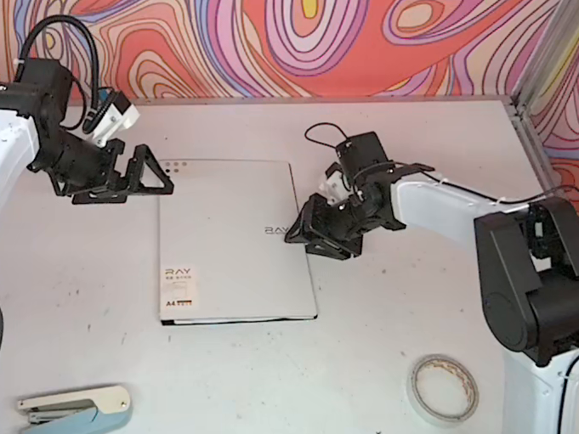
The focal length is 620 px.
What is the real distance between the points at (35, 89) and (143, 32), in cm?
52.2
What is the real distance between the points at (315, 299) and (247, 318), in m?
0.111
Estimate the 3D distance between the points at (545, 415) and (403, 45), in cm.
75.1
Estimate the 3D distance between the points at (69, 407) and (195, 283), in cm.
25.2
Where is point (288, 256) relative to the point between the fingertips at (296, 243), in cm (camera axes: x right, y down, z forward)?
-1.3, 2.0, -0.3
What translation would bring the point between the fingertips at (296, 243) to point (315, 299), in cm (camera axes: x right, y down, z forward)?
2.1, 7.8, -6.0
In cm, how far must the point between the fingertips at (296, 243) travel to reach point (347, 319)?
14.4
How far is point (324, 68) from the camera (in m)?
1.228
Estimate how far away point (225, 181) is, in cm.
110.2
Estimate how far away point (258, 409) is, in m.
0.856
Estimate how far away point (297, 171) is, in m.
1.127
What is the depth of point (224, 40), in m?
1.179
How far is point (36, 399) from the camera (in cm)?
83.4
